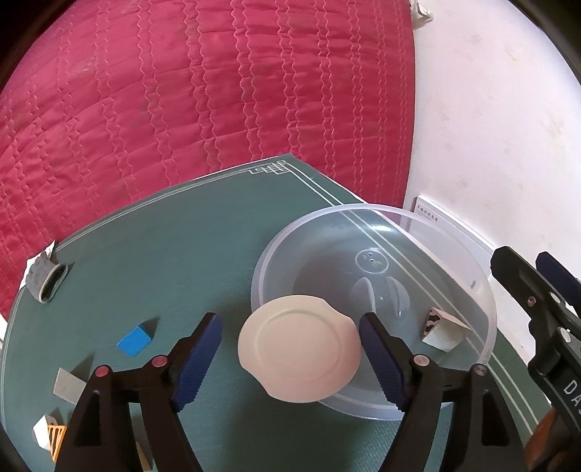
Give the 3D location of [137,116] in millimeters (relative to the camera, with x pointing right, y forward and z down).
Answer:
(-312, 303, -280)

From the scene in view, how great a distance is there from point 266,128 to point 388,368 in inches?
20.19

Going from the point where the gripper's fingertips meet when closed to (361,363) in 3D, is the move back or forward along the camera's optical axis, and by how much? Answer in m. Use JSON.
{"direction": "forward", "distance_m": 0.022}

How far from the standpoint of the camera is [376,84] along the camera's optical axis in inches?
18.35

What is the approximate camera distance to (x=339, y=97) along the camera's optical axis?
46.3cm

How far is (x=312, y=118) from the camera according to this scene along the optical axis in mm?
476

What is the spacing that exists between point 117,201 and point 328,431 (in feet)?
1.786

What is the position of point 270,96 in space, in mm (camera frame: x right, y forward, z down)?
(-49, 405, -353)

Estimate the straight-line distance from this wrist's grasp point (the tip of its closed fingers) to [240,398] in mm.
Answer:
82

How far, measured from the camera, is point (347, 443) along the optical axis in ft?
0.357

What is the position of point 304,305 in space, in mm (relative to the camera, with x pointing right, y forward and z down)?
(6, 121, 28)

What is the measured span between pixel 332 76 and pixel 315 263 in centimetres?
49.4

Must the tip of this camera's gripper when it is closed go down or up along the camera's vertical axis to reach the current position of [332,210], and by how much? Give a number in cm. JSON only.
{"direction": "up", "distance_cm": 8.5}

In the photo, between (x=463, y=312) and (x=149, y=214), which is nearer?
(x=463, y=312)

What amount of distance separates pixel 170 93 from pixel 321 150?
1.296 feet

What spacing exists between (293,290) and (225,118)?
1.326ft

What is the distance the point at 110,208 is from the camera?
37.2 centimetres

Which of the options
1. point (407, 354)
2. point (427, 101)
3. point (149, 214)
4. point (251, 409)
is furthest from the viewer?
point (427, 101)

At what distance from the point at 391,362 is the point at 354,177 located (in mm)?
638

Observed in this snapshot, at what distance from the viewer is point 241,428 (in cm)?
12.1

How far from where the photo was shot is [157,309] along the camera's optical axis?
0.652ft

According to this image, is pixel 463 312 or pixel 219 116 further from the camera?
pixel 219 116

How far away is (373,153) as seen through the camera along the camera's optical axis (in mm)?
609

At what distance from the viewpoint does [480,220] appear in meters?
0.542

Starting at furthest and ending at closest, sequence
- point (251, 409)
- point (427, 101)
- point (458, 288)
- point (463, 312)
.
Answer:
point (427, 101)
point (458, 288)
point (463, 312)
point (251, 409)

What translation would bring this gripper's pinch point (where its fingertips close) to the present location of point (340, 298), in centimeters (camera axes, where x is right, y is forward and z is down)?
(4.4, 6.8, 0.5)
